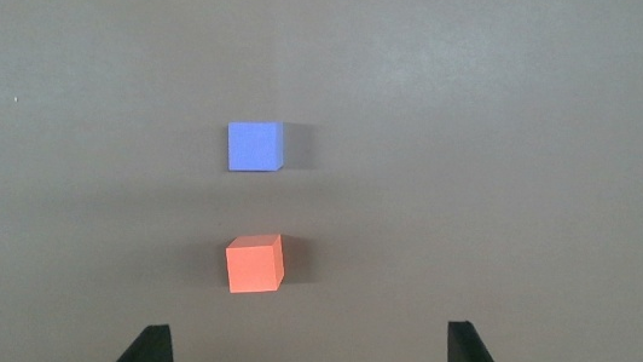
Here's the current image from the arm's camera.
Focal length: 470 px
The blue block located at (256, 143): how wide? No need to be exact.
68 millimetres.

Estimate the true distance between the orange block located at (254, 256) and the blue block located at (256, 143). No need to be exact.
145 millimetres.

